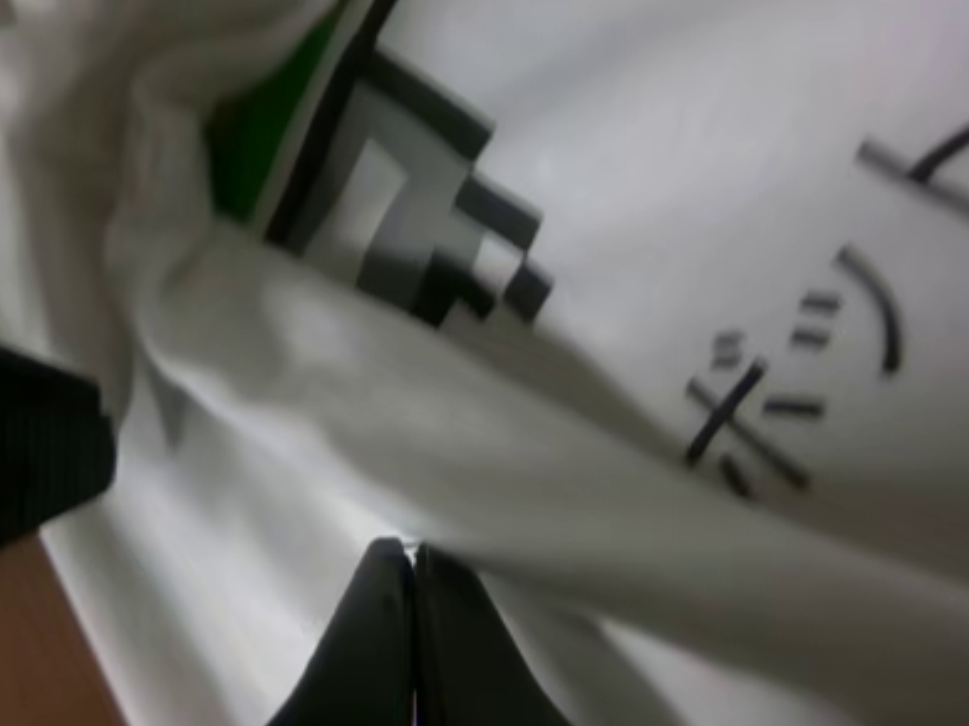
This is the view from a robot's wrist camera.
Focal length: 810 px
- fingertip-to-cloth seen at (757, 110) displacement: Right by 4 cm, up by 5 cm, forward by 2 cm.
